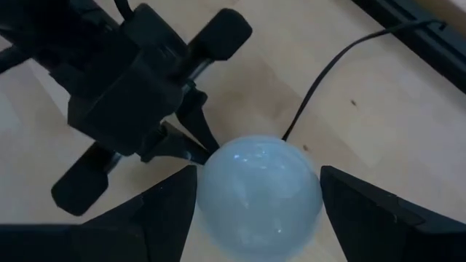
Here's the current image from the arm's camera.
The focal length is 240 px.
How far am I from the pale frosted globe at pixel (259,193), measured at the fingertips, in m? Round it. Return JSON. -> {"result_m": 0.01}
